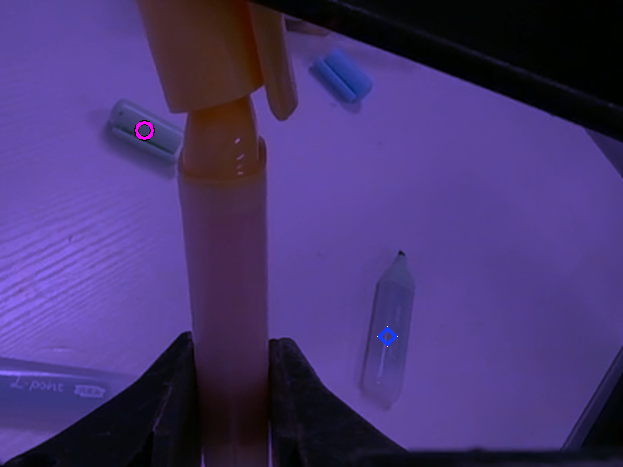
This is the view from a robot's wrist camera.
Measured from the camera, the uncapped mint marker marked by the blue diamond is 0.36 m away.
